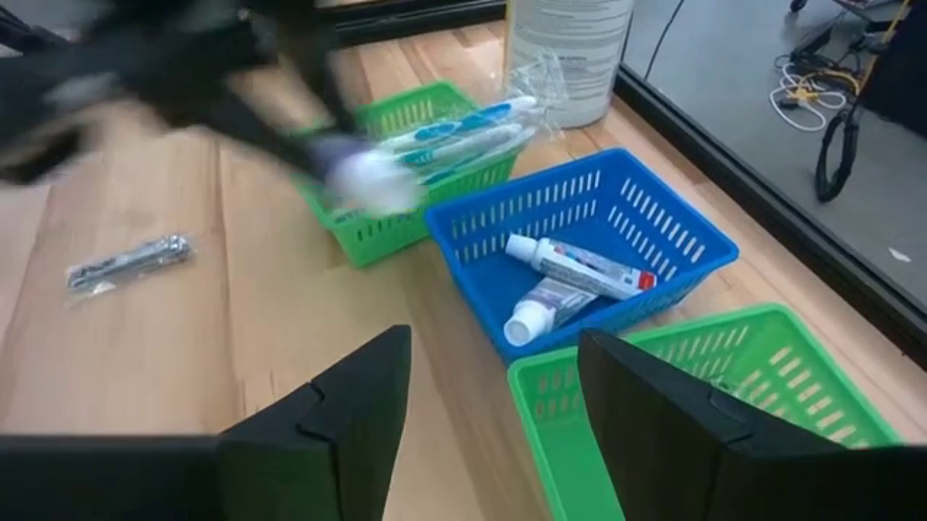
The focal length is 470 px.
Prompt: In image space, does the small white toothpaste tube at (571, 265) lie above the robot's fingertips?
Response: Yes.

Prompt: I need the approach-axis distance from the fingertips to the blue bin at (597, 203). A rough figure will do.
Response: The approach depth from the fingertips to the blue bin at (597, 203) is about 24 centimetres.

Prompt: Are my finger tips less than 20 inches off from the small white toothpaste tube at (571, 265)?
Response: yes

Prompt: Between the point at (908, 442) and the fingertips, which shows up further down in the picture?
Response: The point at (908, 442) is further down in the picture.

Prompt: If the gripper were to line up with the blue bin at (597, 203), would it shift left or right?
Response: To center on the blue bin at (597, 203), the arm must translate right.

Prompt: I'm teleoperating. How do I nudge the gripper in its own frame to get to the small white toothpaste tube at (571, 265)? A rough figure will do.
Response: The hand-frame displacement from the fingertips to the small white toothpaste tube at (571, 265) is 6 centimetres right, 5 centimetres down and 19 centimetres forward.

